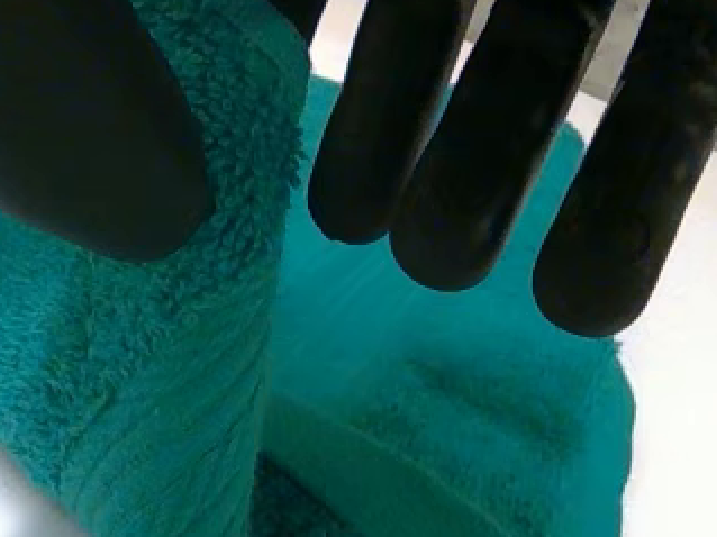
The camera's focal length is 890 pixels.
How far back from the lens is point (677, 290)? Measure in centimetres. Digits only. 37.5
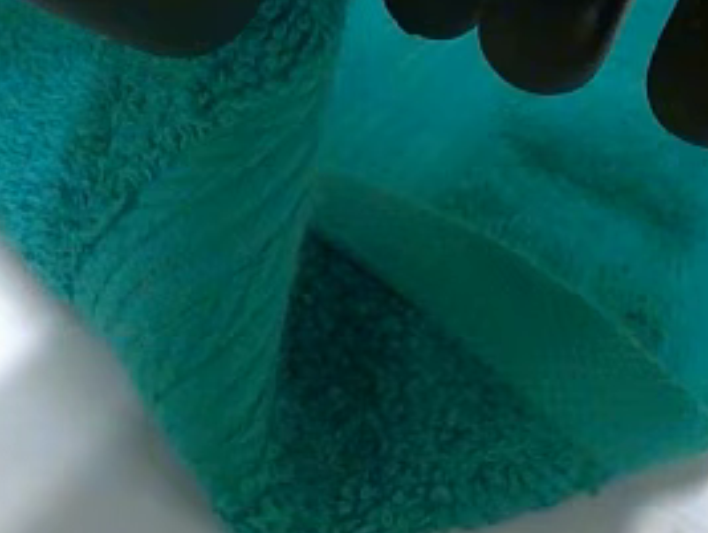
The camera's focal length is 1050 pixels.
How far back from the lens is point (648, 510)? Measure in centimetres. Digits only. 17.6
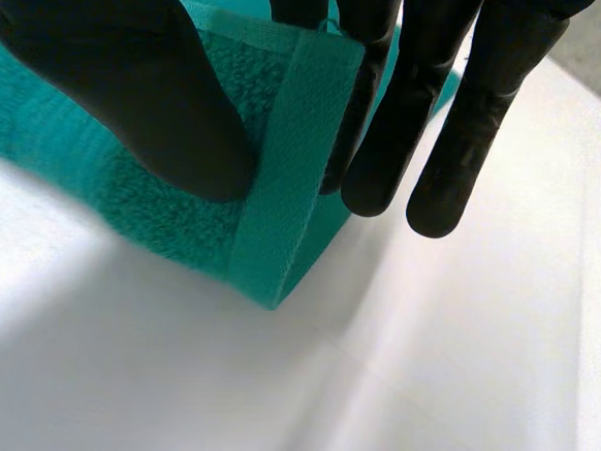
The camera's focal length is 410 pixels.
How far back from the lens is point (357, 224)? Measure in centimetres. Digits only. 22.1
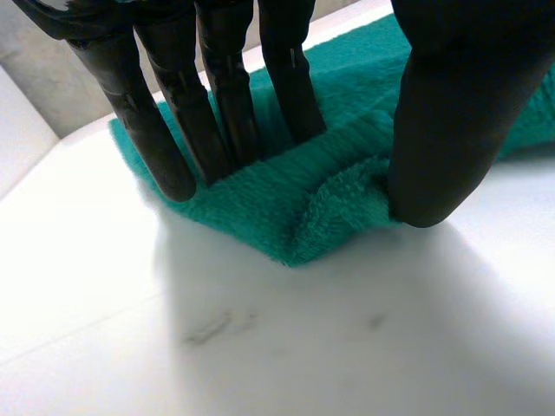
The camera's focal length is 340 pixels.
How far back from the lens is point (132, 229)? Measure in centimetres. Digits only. 19.7
